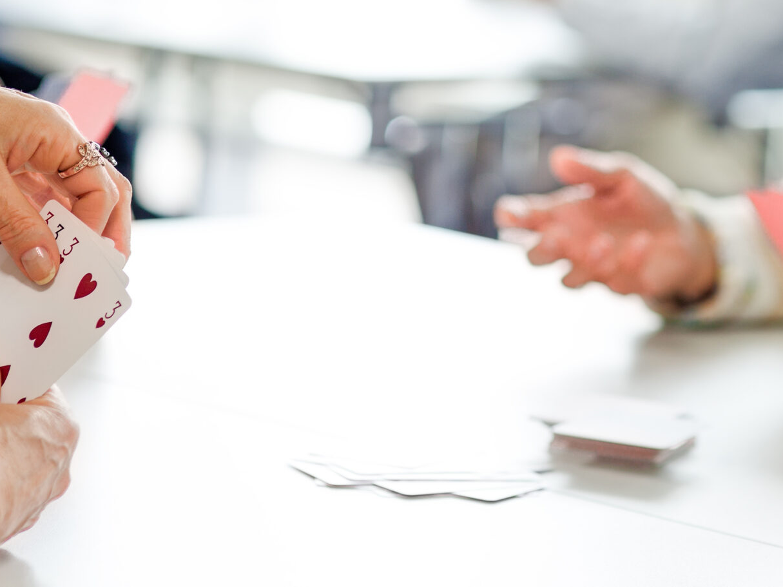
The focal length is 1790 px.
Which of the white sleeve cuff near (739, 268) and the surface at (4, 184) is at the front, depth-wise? The surface at (4, 184).
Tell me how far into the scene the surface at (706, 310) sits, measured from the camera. Around 1064 millimeters.
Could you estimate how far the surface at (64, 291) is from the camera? Around 722 millimeters.
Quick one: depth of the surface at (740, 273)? Around 1066 millimeters.
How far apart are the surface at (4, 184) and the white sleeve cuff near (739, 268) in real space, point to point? Around 495 millimeters.
